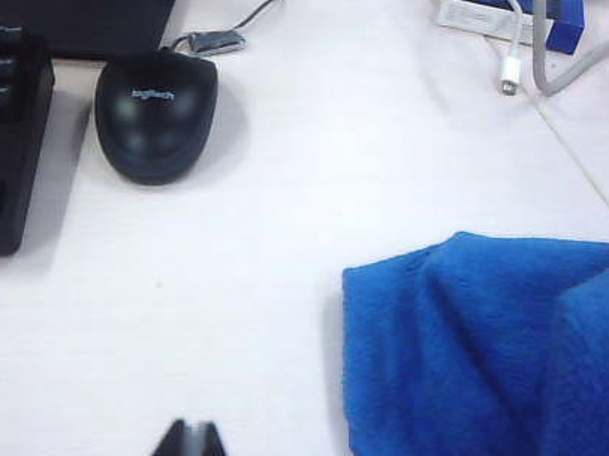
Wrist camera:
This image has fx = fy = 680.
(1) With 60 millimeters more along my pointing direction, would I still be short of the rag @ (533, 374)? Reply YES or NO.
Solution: YES
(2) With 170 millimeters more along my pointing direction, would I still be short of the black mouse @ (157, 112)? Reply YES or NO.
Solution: YES
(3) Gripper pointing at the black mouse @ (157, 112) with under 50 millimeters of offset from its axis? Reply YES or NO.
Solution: NO
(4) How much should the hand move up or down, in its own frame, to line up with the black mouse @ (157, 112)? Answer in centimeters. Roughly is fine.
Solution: It's 6 centimeters down.
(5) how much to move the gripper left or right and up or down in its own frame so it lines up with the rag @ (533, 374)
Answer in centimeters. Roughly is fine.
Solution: Go 10 centimeters right and 9 centimeters down.
